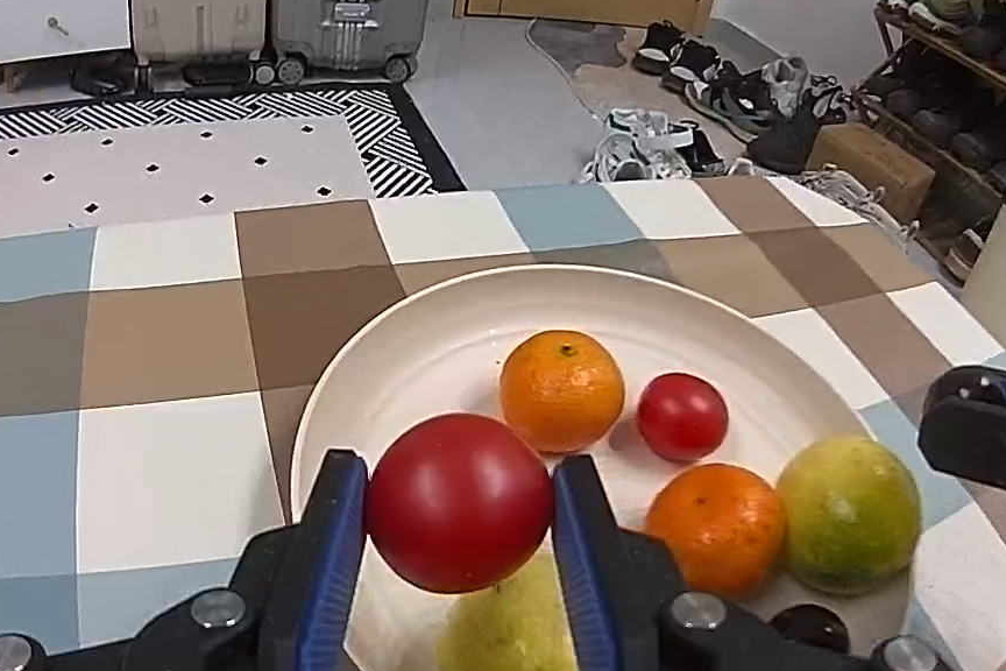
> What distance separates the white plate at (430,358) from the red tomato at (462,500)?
around 13.9 centimetres
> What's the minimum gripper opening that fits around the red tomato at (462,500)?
around 3.1 centimetres
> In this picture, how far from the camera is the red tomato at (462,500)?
around 11.0 centimetres
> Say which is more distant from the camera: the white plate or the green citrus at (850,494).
the white plate
